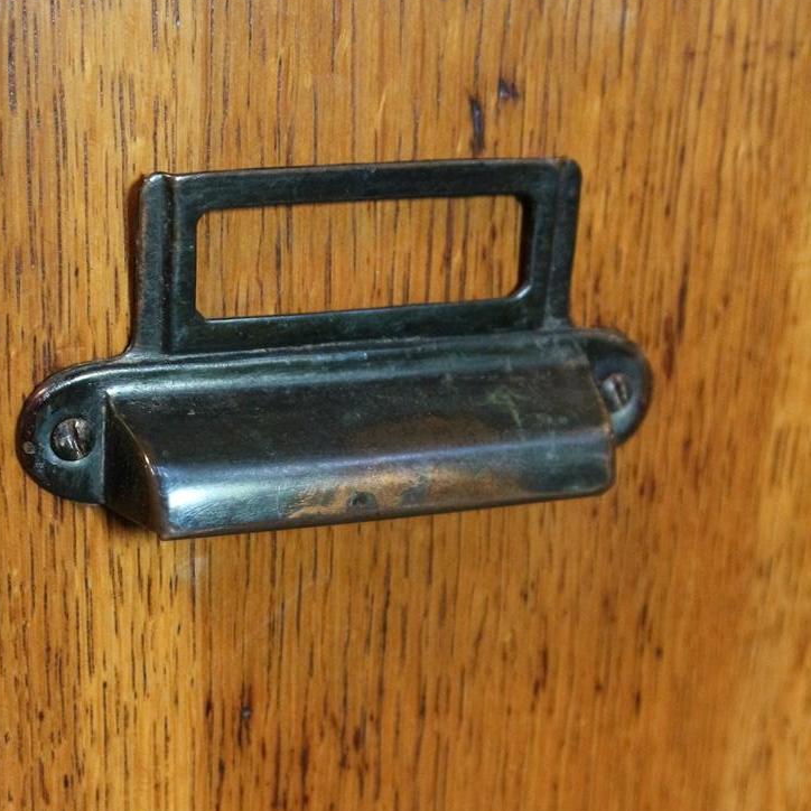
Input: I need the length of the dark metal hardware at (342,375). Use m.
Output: Roughly 0.098 m at its longest.
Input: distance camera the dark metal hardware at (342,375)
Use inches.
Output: Depth: 15.6 in.
